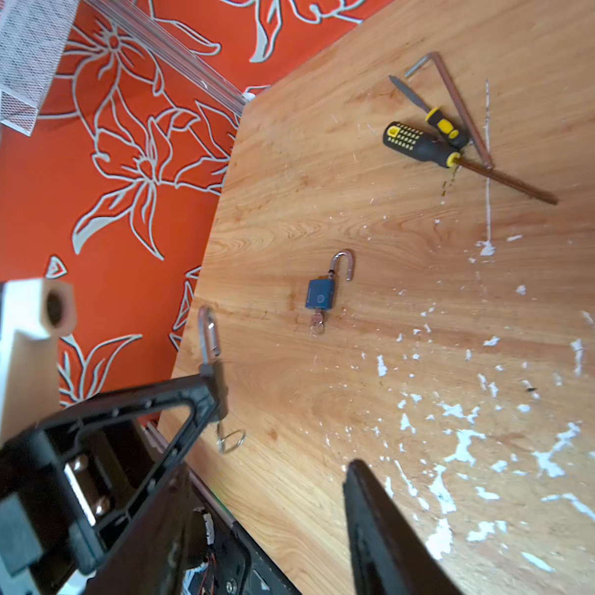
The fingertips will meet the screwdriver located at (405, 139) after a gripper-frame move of 152 mm right, 59 mm up and 330 mm forward.
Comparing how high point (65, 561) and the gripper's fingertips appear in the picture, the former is lower.
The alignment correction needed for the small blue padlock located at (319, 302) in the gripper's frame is 65 mm right and 115 mm down.
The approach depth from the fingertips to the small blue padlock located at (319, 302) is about 302 mm.
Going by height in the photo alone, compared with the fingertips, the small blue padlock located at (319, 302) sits higher.
